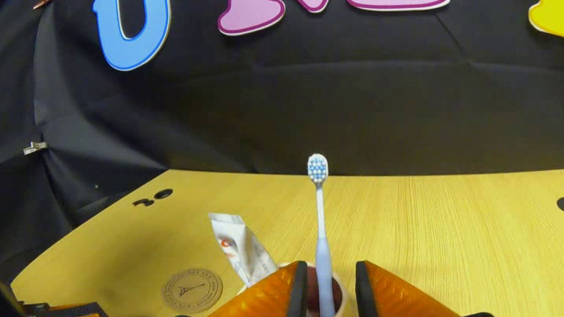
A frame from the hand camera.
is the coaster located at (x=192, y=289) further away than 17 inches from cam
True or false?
False.
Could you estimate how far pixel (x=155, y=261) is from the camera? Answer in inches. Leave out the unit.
13.5
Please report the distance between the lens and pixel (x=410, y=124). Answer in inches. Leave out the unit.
13.9
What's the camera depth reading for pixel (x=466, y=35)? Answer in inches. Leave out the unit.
9.5
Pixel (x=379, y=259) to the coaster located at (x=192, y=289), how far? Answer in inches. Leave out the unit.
9.5
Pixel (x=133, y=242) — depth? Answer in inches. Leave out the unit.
16.0
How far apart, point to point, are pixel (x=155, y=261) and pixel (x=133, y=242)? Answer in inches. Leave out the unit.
4.2
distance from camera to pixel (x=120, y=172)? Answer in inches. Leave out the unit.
28.3
